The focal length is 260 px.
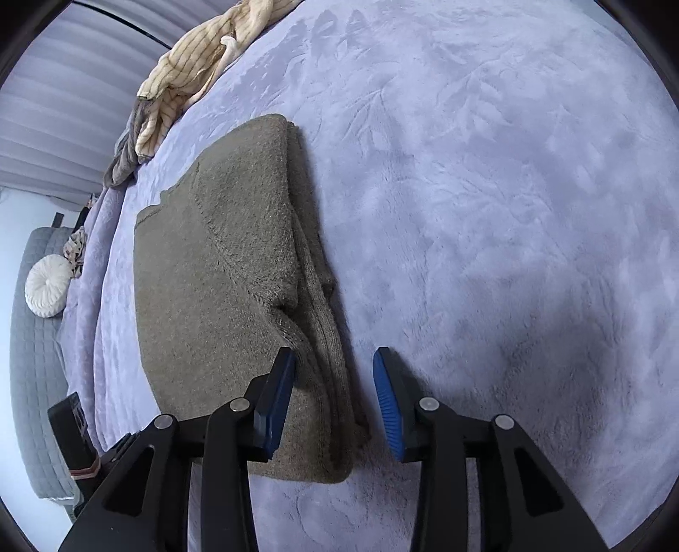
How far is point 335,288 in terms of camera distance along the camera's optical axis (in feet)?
0.490

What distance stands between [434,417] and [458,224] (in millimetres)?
89

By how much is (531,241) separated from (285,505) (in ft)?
0.758

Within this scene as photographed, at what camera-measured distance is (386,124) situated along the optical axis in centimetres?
14.4

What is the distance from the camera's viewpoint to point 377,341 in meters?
0.129

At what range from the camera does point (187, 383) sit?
168 millimetres

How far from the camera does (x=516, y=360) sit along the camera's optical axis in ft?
0.298

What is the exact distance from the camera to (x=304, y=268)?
141 mm

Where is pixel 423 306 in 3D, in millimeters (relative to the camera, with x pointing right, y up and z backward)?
(42, -8, -120)

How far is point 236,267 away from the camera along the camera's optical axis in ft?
0.487

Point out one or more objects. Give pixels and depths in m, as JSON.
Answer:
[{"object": "olive knit sweater", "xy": [221, 306], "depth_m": 0.158}, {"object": "lavender blanket", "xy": [488, 212], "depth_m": 0.106}]

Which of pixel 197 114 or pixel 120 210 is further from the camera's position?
pixel 120 210

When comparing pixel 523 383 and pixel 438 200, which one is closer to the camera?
pixel 523 383

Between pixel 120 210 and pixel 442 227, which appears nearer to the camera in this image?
pixel 442 227

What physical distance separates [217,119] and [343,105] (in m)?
0.198

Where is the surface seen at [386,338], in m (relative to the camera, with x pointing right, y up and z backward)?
(0.025, -0.024, -0.127)

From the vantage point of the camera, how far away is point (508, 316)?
96 mm

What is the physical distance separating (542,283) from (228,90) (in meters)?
0.403
